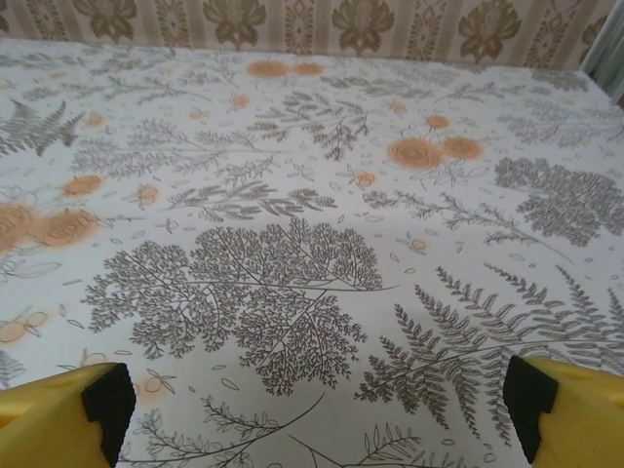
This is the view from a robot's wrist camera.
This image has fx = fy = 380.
How much distance lies between the spot at [554, 190] and the spot at [17, 360], point to point (inches)? Number only. 13.2
Please give distance of the spot at [408, 255] from the spot at [448, 87]. Answer in inches. Number only. 9.0
Depth estimate for the spot at [408, 255], please. Answer in inches. Number only. 8.8
does the spot at [147, 110] exceed 27 inches in distance from the camera
(yes/no) no
The spot at [57, 73] and the spot at [17, 360]: which is further from the camera? spot at [57, 73]
